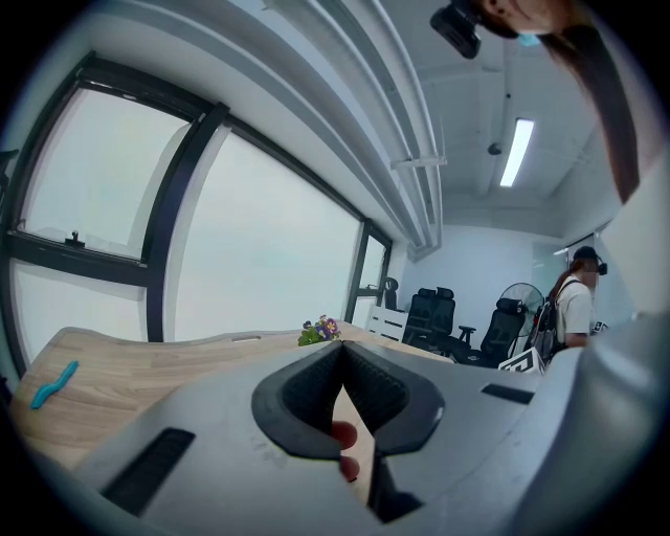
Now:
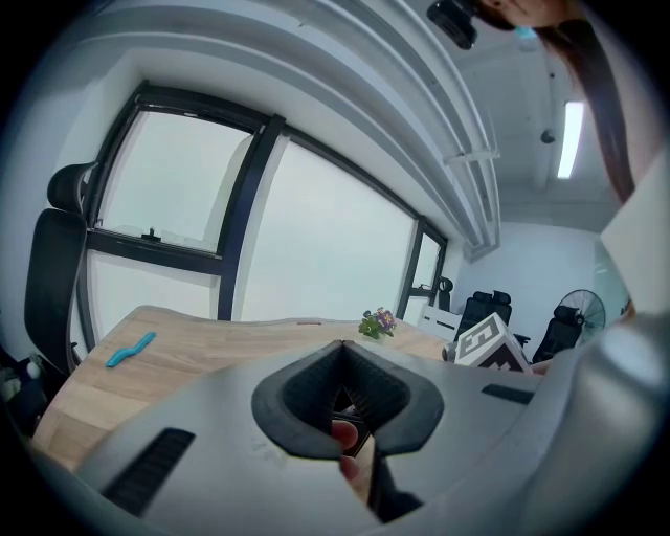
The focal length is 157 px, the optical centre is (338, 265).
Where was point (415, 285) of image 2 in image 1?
[362, 285]
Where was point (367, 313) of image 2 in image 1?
[308, 324]
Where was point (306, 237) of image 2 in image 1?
[243, 239]
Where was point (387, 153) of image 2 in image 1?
[334, 153]
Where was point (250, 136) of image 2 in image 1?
[188, 125]
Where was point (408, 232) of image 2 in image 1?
[354, 235]
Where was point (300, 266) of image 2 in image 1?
[238, 272]
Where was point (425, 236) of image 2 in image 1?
[371, 238]
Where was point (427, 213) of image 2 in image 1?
[373, 215]
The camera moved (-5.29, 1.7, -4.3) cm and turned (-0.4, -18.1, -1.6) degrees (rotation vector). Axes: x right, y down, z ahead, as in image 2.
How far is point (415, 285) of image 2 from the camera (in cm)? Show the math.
Match in image 1: (362, 285)
Lens distortion: small
With the camera's turn undone = (362, 285) rotated by (0.4, 18.1, 1.6) degrees = (417, 287)
Parallax in x = 417 - 415 = 2 px, too small to triangulate
Estimated depth ≈ 184.6 cm
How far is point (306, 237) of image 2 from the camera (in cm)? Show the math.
Match in image 1: (243, 239)
Lens distortion: too large to triangulate
Estimated depth ≈ 100.0 cm
